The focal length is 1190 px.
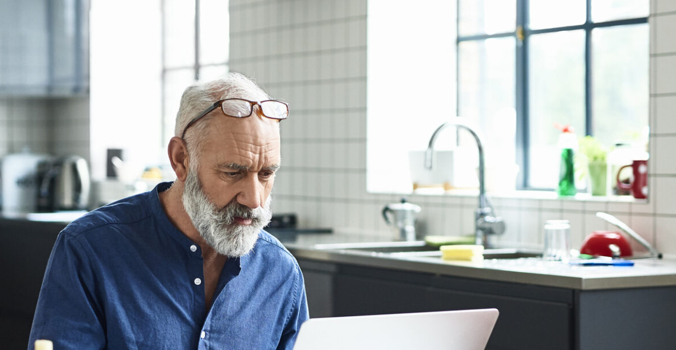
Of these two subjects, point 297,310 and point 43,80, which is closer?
point 297,310

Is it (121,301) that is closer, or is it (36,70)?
(121,301)

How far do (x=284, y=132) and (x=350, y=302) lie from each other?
1.41 metres

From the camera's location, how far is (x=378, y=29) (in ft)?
14.3

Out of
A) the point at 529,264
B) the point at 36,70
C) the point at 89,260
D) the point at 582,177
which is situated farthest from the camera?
the point at 36,70

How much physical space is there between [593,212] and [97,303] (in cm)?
189

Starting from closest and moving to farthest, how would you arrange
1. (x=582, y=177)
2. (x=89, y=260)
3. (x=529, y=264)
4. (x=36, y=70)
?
(x=89, y=260) < (x=529, y=264) < (x=582, y=177) < (x=36, y=70)

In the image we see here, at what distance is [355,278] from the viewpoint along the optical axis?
3.56 m

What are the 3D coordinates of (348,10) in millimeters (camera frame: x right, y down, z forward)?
(39, -612, 4464)

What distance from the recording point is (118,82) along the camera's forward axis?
19.2 feet

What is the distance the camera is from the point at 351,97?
447cm

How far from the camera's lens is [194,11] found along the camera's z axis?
5822mm

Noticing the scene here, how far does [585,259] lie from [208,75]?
2738mm

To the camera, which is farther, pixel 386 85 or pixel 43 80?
pixel 43 80

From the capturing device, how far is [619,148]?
363cm

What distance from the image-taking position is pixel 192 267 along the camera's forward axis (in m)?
2.11

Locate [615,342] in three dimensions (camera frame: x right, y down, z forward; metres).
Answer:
(0.65, 0.39, 2.83)

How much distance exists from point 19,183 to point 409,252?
2.67 m

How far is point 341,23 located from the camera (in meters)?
4.50

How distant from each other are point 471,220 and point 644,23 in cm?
83

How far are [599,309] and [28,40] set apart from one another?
136 inches

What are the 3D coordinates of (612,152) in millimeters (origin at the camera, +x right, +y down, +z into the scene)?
(814, -66, 3621)

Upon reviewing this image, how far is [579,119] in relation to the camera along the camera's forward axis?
395cm
